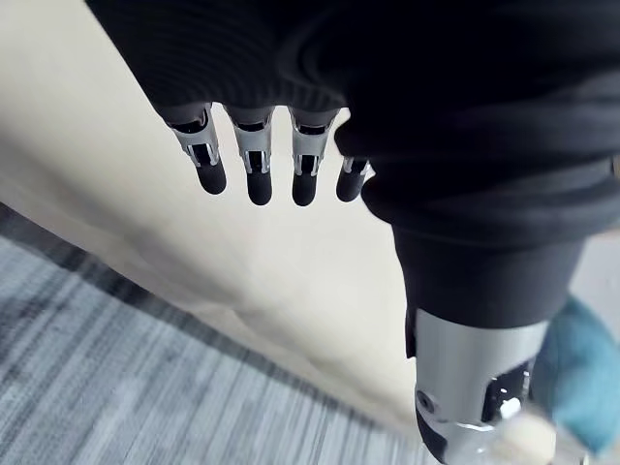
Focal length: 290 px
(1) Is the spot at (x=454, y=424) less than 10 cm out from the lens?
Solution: yes
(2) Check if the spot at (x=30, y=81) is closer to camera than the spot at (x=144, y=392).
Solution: yes
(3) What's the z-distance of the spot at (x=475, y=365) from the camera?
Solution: 6.5 cm
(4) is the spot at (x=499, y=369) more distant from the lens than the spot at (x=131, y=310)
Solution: no
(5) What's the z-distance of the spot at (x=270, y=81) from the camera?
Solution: 6.6 cm
